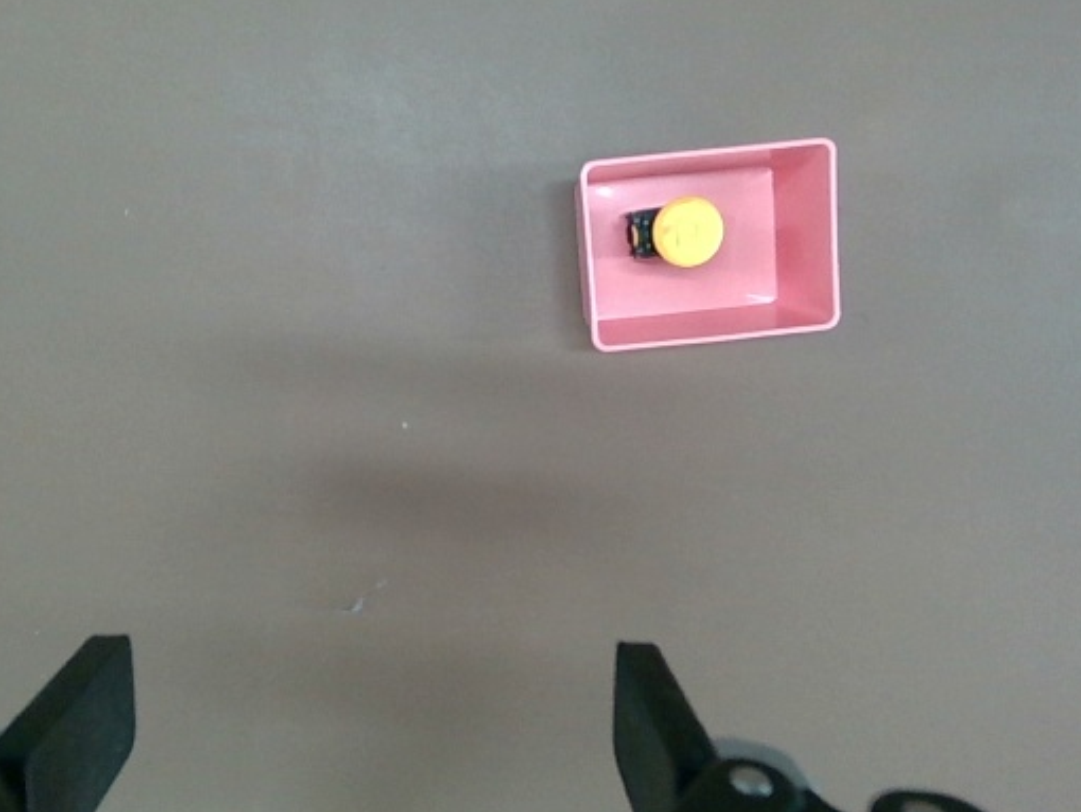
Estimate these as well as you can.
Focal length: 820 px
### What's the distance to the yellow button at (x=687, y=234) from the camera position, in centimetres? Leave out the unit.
45.4

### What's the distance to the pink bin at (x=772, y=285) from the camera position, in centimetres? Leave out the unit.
53.8

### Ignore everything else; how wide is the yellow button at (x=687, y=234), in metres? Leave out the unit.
0.040

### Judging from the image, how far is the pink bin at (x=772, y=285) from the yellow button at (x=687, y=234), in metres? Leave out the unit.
0.119

